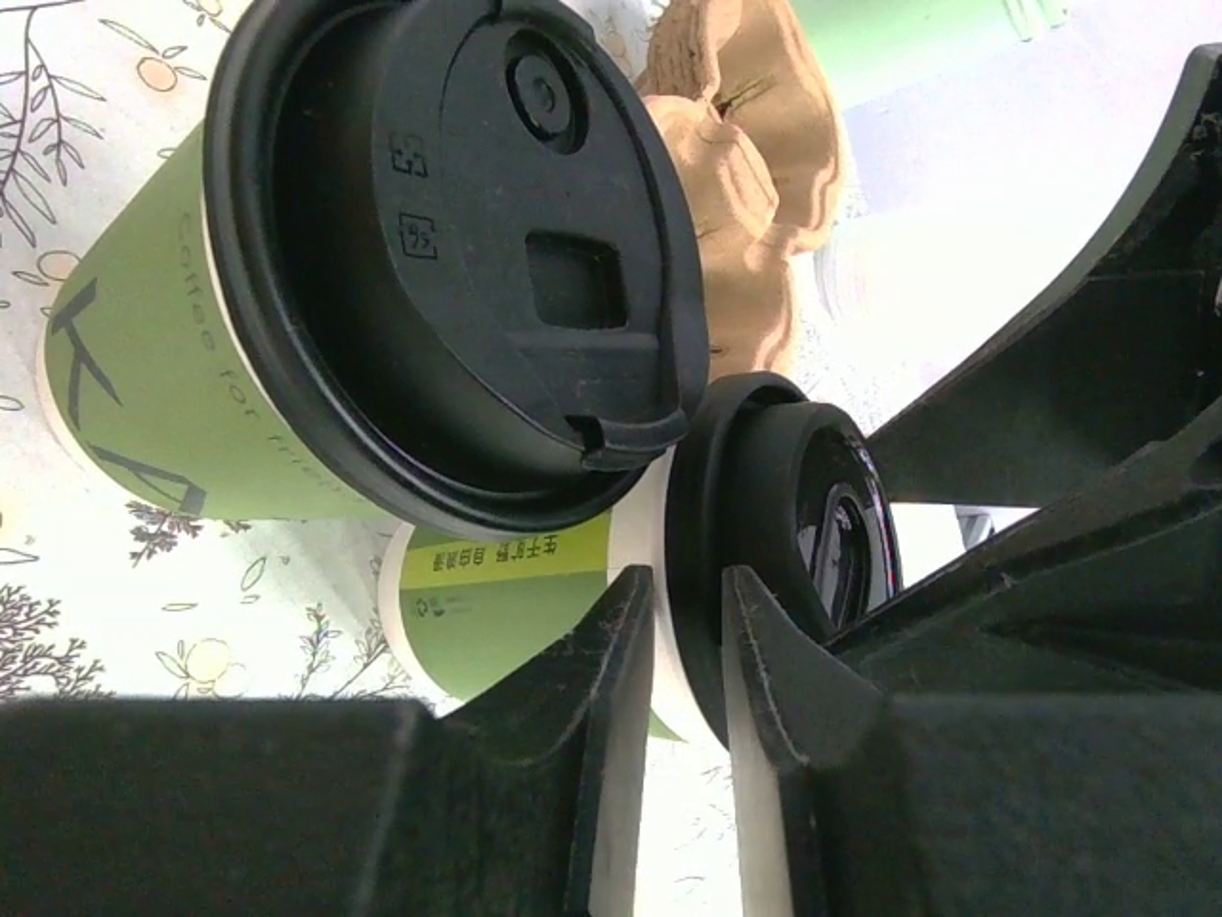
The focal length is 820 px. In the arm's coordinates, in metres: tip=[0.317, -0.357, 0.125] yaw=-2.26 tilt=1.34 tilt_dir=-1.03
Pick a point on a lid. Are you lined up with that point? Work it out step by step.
Lid: pixel (785, 554)
Spot straight below the gripper: (688, 570)
Offset right in the picture: about 0.011 m
Offset up in the picture: about 0.004 m
Picture right, in the arm's axes = (cos(yaw), sin(yaw)) = (cos(-2.26), sin(-2.26)) = (-0.636, -0.772)
Picture up, in the arm's axes = (-sin(yaw), cos(yaw)) = (0.772, -0.636)
Move = offset right * picture right + offset up * picture up = 0.011 * (-0.636, -0.772) + 0.004 * (0.772, -0.636) = (-0.004, -0.011) m
Goal = tip + move = (0.317, -0.357) + (-0.004, -0.011) = (0.313, -0.368) m
Length of the move = sqrt((-0.004)^2 + (-0.011)^2) = 0.012 m
Lined up (within 0.02 m)? 0.012 < 0.02, so yes
